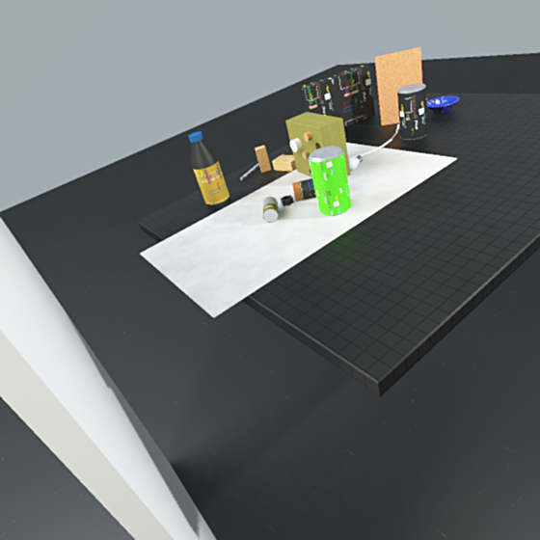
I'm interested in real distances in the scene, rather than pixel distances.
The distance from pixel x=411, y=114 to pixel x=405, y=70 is 17.4 centimetres.
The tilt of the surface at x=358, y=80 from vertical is 0°.
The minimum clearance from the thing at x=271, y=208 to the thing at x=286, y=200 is 1.1 centimetres.
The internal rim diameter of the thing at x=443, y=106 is 8.0 centimetres.
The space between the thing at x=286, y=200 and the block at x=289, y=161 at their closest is 17.3 centimetres.
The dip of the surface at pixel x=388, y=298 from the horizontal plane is 0°.
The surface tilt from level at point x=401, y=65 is 90°.
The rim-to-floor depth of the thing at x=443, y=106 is 1.9 centimetres.
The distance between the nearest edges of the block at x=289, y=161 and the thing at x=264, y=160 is 1.0 centimetres.
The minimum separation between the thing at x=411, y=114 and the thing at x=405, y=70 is 9.4 centimetres.
